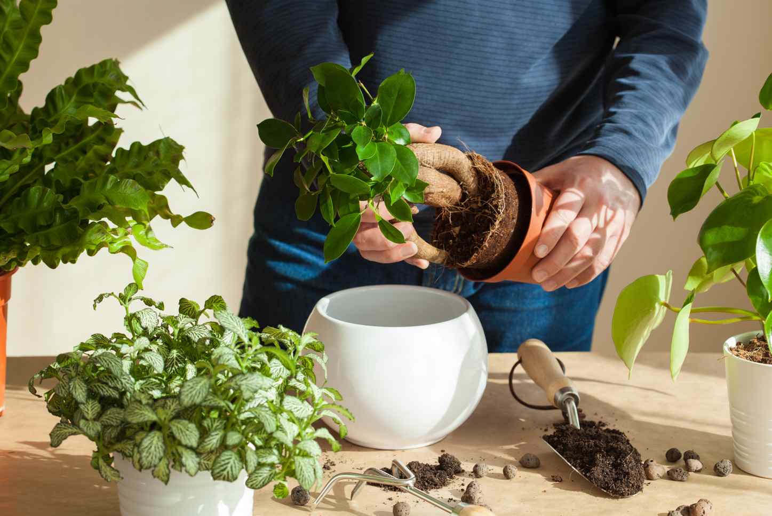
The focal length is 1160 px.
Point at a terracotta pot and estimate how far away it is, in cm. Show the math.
Position in the image: (532, 234)
Endpoints: (506, 280), (535, 179)
Apparent size = √((535 − 506)² + (280 − 179)²) = 105 px
True size ≈ 10.8 cm
Distance = focal length × true size / apparent size = 1160 × 10.8 / 105 = 119.3 cm
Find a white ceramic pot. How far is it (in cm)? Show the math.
Position in the image: (402, 362)
Endpoints: (331, 294), (463, 421)
Apparent size = √((463 − 331)² + (421 − 294)²) = 183 px
True size ≈ 17.0 cm
Distance = focal length × true size / apparent size = 1160 × 17.0 / 183 = 107.8 cm
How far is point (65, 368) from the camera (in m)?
0.935
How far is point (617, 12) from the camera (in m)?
1.501
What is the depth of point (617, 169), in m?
1.242
